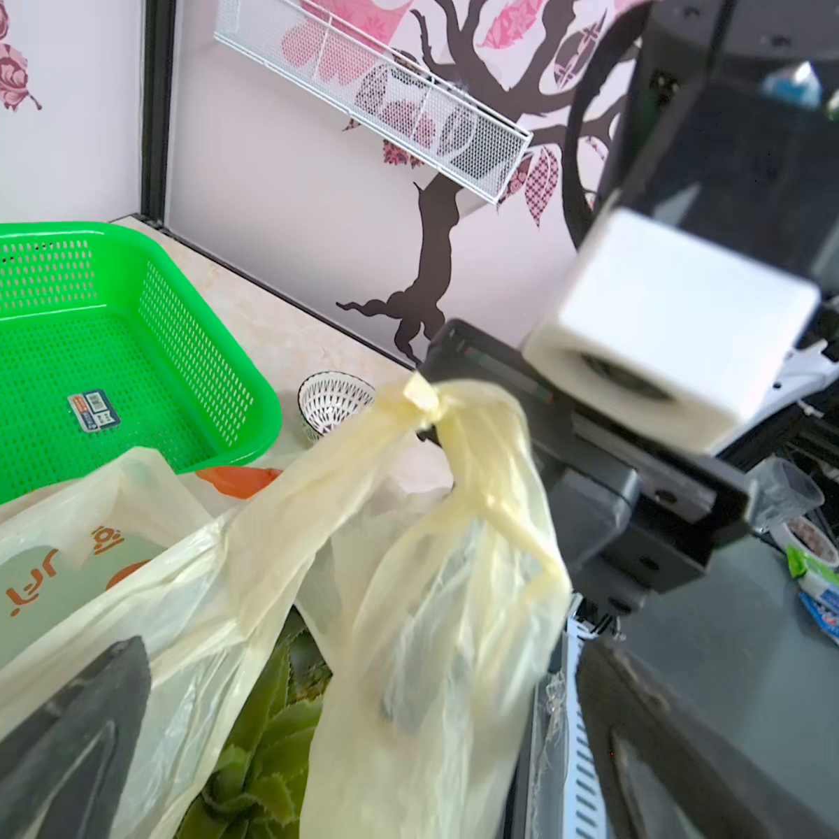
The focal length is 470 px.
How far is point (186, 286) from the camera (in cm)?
55.1
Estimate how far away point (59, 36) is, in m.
0.589
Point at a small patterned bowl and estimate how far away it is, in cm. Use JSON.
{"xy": [331, 399], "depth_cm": 59.2}
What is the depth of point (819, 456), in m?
1.040
